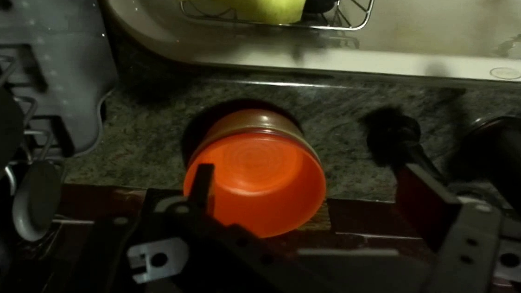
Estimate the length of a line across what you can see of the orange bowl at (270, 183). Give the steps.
True span ≈ 12.2 cm
Edge pixels: (193, 158), (321, 203)
Span in the image = √((321 - 193)² + (203 - 158)²) = 136 px
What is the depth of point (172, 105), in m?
0.311
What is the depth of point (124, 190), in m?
0.371
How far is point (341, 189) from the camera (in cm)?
37.4
